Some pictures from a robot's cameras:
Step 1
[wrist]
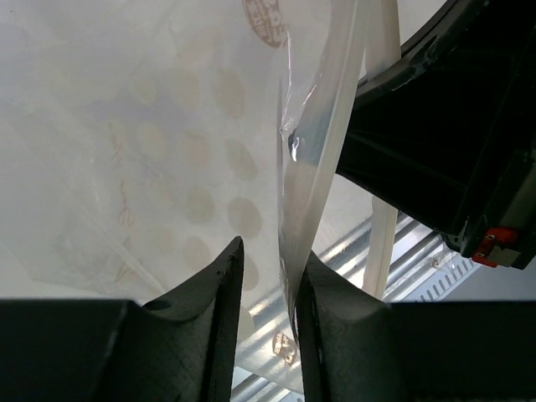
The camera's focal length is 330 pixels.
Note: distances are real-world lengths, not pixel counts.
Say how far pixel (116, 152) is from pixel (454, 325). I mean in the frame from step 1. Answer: About 32.9 cm.
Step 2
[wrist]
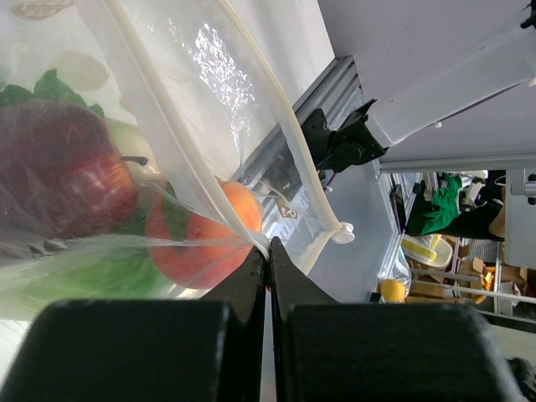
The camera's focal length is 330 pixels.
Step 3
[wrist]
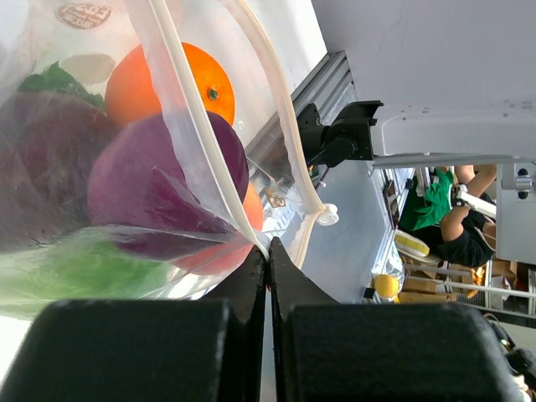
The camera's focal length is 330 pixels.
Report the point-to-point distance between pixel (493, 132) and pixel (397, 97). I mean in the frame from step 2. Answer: About 40.0 cm.
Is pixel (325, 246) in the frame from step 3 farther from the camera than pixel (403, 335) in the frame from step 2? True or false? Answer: True.
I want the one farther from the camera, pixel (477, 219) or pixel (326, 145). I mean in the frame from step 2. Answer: Pixel (477, 219).
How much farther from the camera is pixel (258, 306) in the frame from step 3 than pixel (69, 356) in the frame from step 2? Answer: 4.3 cm.
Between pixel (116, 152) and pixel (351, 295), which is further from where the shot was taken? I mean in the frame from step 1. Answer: Pixel (116, 152).
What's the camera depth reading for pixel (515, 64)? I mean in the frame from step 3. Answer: About 59.4 cm.
